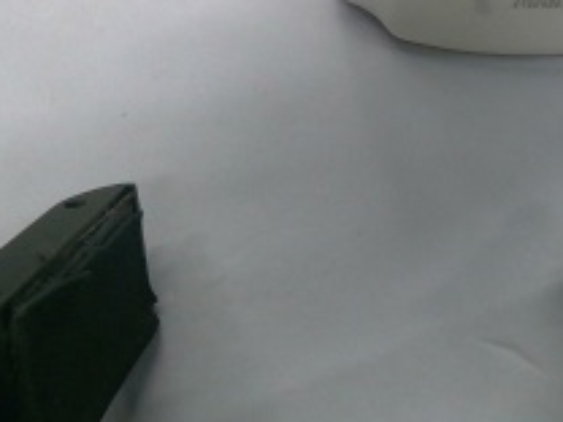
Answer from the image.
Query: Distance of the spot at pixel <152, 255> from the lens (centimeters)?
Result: approximately 10.8 centimeters
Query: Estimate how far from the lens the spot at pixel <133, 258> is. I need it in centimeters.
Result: approximately 8.8 centimeters
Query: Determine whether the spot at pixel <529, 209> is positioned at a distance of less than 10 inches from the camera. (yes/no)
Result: yes
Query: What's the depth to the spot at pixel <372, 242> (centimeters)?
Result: approximately 10.5 centimeters
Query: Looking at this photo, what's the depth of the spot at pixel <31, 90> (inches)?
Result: approximately 4.9 inches
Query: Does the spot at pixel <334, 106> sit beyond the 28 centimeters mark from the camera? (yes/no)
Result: no
